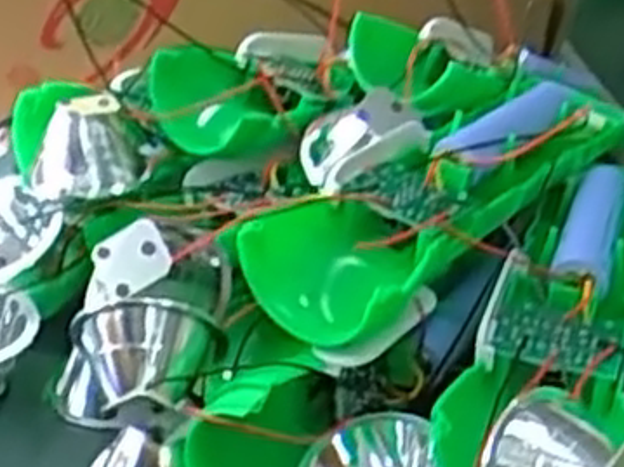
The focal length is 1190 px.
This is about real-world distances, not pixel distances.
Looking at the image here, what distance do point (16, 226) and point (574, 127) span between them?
0.627 ft

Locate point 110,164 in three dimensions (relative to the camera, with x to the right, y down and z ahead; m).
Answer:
(-0.066, -0.023, 0.393)

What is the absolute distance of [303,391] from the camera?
0.361 metres

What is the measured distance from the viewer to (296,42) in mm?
443

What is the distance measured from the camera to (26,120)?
41.1 cm

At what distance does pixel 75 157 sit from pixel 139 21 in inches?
4.89

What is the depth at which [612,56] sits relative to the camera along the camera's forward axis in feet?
2.261

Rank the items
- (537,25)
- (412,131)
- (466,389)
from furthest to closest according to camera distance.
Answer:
(537,25) > (412,131) > (466,389)

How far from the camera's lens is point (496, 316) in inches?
13.22

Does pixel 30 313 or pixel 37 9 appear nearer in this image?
pixel 30 313

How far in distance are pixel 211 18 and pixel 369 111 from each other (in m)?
0.139

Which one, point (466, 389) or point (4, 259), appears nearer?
point (466, 389)

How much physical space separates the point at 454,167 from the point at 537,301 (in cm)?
4.9

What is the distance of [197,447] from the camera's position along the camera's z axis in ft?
1.121

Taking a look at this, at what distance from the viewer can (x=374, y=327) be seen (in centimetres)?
32.5

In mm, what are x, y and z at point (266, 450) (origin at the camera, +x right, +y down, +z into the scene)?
(-13, 61, 337)

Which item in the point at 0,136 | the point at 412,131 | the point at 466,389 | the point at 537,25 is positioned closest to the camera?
the point at 466,389

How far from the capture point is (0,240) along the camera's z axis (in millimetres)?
406

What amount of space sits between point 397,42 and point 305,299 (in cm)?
13.7

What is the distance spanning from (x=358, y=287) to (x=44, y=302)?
10.7 cm

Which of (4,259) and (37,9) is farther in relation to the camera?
(37,9)

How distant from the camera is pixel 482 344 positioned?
0.326 meters

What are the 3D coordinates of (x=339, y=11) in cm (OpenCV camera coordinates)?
(1.2, -9.3, 49.1)
